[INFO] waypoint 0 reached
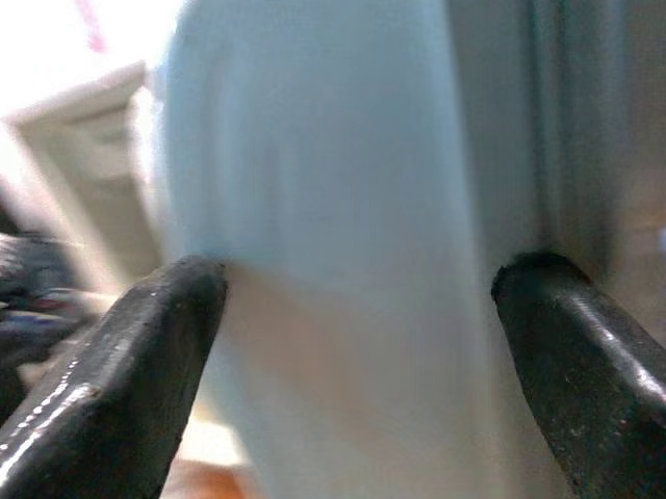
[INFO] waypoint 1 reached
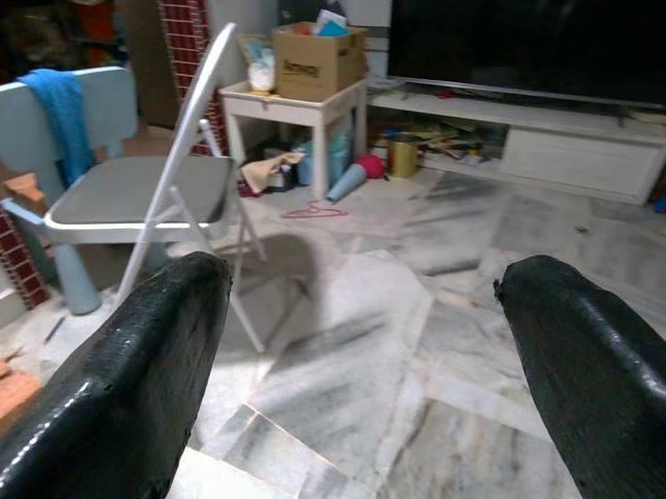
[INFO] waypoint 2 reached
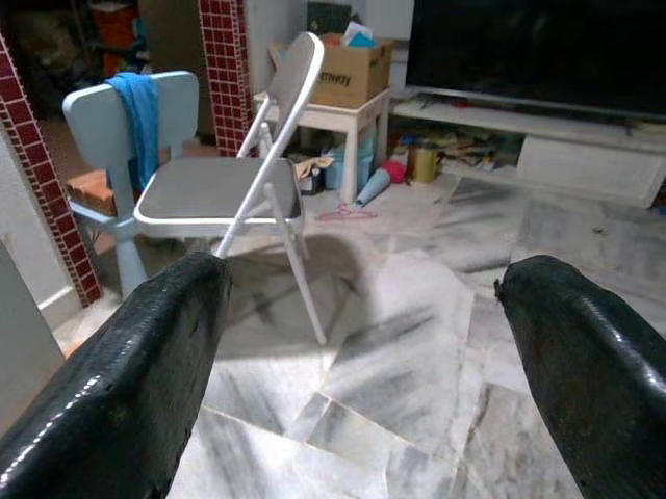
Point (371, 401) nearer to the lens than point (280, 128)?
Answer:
Nope
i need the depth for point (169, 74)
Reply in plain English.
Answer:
The depth is 110.0 cm.
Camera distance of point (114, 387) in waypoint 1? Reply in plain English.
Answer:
It's about 5.6 cm away.
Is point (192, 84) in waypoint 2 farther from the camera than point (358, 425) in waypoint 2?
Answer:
Yep
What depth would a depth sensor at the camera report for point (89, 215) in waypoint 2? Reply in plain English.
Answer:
117.2 cm, roughly.
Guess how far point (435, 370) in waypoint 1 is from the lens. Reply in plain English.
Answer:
Around 106.2 cm.
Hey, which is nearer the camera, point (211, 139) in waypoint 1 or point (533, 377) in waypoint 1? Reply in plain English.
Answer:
Point (533, 377) in waypoint 1 is closer.
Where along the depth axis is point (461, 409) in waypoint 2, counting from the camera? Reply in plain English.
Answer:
Somewhere near 100.4 cm.
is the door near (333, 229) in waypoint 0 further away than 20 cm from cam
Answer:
Nope
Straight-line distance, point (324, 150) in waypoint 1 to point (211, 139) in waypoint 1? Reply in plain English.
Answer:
That's roughly 60.1 cm.
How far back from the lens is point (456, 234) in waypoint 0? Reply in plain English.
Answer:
Depth: 9.3 cm.
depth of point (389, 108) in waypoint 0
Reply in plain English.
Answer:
8.7 cm from the camera.
